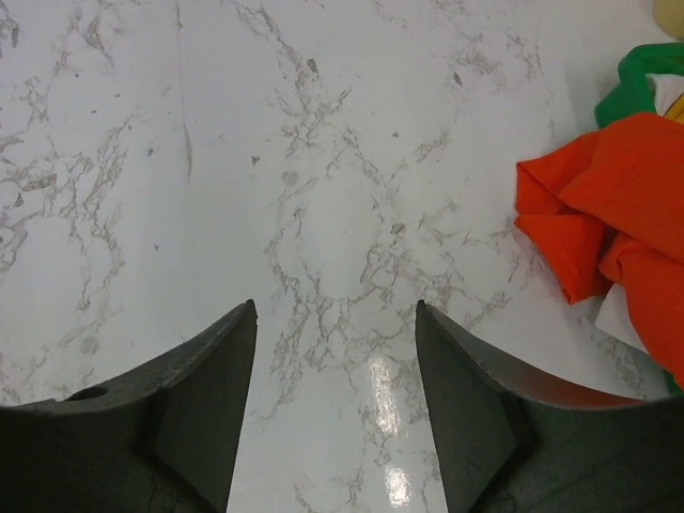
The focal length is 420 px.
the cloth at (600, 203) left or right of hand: right
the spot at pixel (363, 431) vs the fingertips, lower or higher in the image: lower
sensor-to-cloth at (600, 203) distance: 29.3 cm
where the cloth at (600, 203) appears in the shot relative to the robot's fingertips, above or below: above
